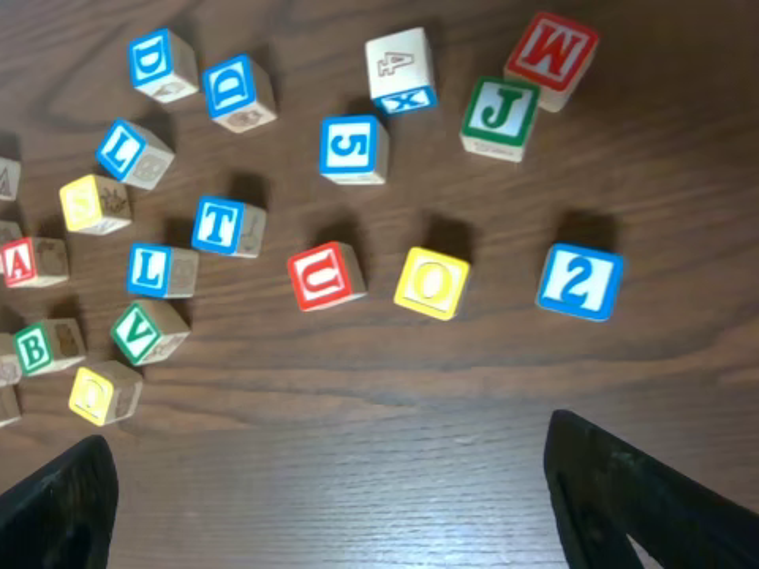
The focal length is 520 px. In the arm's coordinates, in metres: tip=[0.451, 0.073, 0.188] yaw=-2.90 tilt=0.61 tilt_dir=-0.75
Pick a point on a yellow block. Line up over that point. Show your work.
Yellow block: at (434, 277)
Where the gripper would land: (444, 372)
Offset right in the image ≈ -0.001 m
Offset up in the image ≈ 0.049 m
Image right, in the arm's axes = (cos(yaw), sin(yaw)) = (cos(-2.90), sin(-2.90)) = (-0.971, -0.239)
Image up, in the arm's axes = (-sin(yaw), cos(yaw)) = (0.239, -0.971)
Move = offset right · image right + offset up · image up = -0.001 · (-0.971, -0.239) + 0.049 · (0.239, -0.971) = (0.013, -0.047) m
Target = tip + move = (0.451, 0.073) + (0.013, -0.047) = (0.464, 0.026) m
Distance to move = √(0.013² + (-0.047)²) = 0.049 m
Already lined up (within 0.02 m)? 0.049 ≥ 0.02, so no
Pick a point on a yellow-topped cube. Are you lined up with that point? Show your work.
Yellow-topped cube: at (92, 196)
Where the gripper would land: (444, 372)
Offset right in the image ≈ -0.214 m
Offset up in the image ≈ 0.104 m
Image right, in the arm's axes = (cos(yaw), sin(yaw)) = (cos(-2.90), sin(-2.90)) = (-0.971, -0.239)
Image up, in the arm's axes = (-sin(yaw), cos(yaw)) = (0.239, -0.971)
Move = offset right · image right + offset up · image up = -0.214 · (-0.971, -0.239) + 0.104 · (0.239, -0.971) = (0.233, -0.050) m
Target = tip + move = (0.451, 0.073) + (0.233, -0.050) = (0.684, 0.023) m
Distance to move = √(0.233² + (-0.050)²) = 0.238 m
Lined up (within 0.02 m)? 0.238 ≥ 0.02, so no
